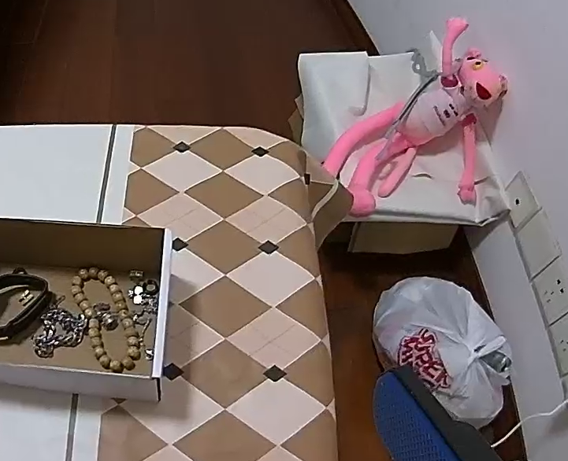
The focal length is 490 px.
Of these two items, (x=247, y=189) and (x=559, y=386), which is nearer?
(x=247, y=189)

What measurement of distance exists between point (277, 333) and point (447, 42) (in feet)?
2.296

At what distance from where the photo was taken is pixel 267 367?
1.278 ft

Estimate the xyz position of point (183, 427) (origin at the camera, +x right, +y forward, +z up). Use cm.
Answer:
(-7.2, 34.8, -15.3)

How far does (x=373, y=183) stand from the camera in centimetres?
84.3

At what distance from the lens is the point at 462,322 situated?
2.576ft

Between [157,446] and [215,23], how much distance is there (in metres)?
1.352

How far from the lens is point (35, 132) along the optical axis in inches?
18.88

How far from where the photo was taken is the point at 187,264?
1.402ft

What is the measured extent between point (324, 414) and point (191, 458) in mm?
113

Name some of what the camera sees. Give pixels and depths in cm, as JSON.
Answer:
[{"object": "pink plush toy", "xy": [417, 123], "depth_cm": 89.1}, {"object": "white plastic bag", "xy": [438, 346], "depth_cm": 72.3}]

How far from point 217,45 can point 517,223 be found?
964 millimetres

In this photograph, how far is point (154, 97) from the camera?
118.0 centimetres

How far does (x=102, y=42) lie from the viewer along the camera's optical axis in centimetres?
127.8

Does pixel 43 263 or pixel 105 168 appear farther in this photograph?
pixel 105 168

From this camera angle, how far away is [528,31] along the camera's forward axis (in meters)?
0.723

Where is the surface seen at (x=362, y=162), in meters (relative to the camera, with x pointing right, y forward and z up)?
(0.143, 0.858, 0.120)

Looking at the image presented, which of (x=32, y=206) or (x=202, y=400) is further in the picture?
(x=32, y=206)
